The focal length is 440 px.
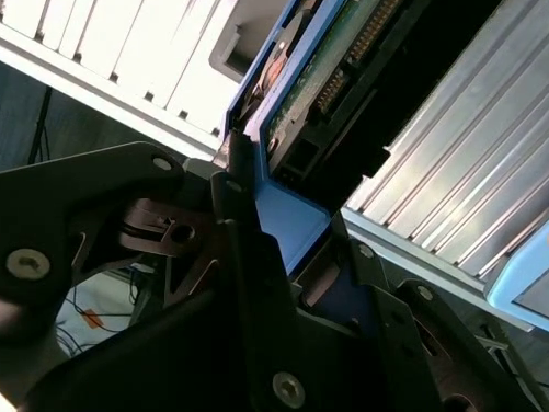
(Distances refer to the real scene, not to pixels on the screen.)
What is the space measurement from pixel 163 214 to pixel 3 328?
47 mm

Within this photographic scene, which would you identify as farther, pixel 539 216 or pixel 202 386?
pixel 539 216

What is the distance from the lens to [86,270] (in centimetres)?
9.4

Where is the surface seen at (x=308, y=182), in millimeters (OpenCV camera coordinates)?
(10, -7, 134)

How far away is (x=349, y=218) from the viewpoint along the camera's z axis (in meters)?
0.54

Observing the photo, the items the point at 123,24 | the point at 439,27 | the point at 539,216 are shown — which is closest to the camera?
the point at 439,27

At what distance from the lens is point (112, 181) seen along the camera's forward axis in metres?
0.09

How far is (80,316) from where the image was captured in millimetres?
1468

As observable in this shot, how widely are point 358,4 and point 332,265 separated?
0.08 metres

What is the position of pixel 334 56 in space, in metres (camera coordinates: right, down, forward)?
(0.017, -0.043, 0.126)

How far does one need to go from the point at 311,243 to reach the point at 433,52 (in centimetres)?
6.4

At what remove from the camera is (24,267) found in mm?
66

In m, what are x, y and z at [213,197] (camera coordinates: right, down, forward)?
(-0.016, -0.002, 0.109)

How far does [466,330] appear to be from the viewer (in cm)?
11.7

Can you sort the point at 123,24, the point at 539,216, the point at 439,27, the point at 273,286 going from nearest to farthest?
the point at 273,286, the point at 439,27, the point at 123,24, the point at 539,216

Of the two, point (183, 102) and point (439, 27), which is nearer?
point (439, 27)

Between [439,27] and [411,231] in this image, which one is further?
[411,231]

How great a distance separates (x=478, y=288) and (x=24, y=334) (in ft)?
2.06

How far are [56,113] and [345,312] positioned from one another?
4.475 feet

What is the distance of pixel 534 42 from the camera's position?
446 mm

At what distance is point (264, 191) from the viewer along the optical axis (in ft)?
0.42

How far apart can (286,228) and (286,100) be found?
48 millimetres

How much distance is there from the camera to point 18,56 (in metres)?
0.42
